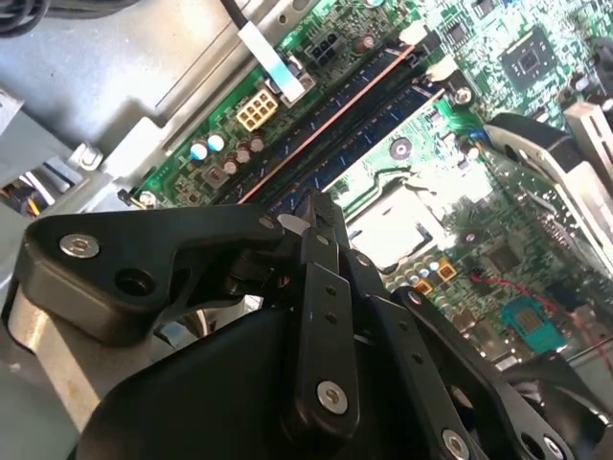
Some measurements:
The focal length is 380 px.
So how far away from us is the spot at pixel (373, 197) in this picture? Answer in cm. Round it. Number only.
21
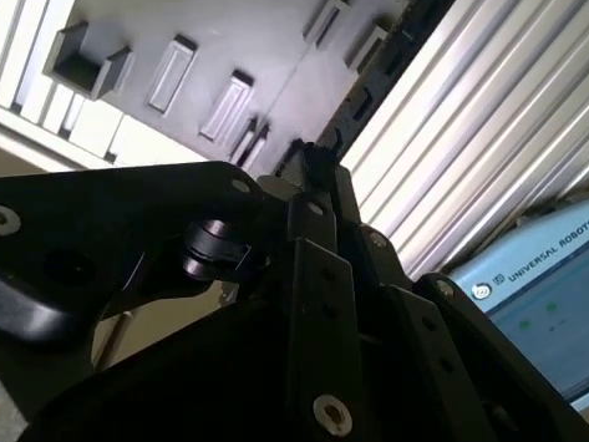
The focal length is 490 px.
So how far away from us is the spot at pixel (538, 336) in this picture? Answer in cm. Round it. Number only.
45
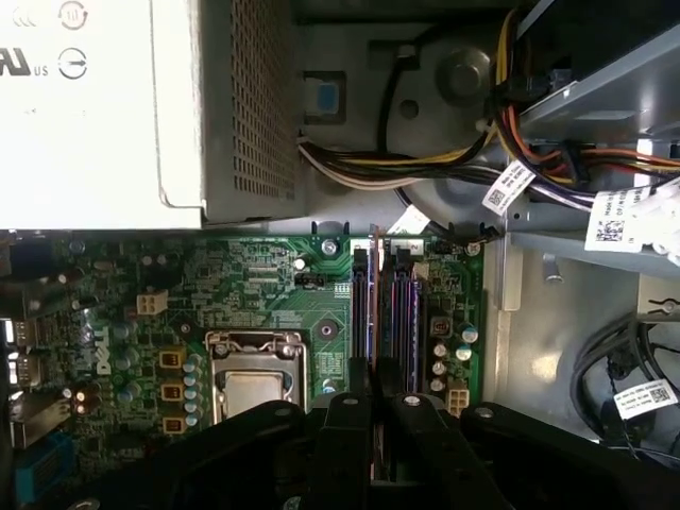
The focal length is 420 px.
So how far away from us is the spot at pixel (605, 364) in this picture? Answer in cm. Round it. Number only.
23
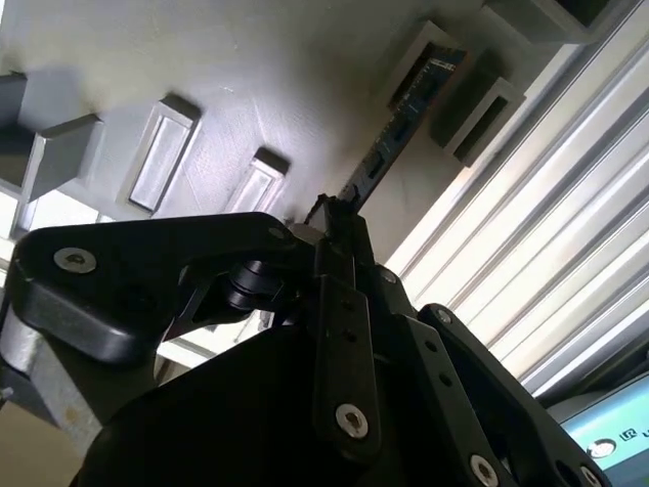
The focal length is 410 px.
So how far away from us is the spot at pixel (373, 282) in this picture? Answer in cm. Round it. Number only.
12
